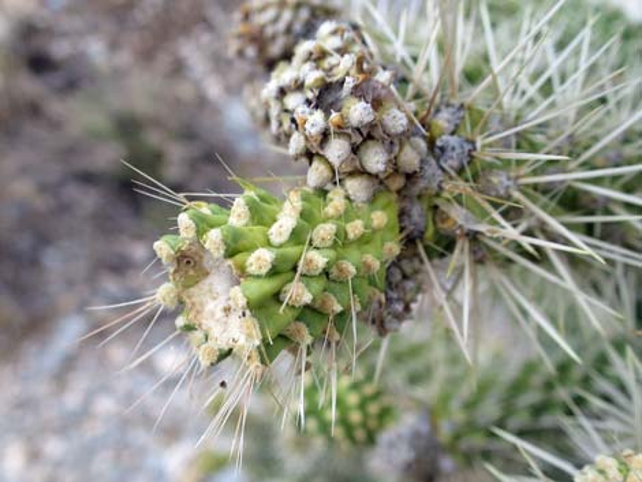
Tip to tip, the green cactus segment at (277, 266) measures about 1.3 in.
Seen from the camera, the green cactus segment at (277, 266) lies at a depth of 5.1 in.
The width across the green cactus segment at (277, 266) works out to 0.9 in.
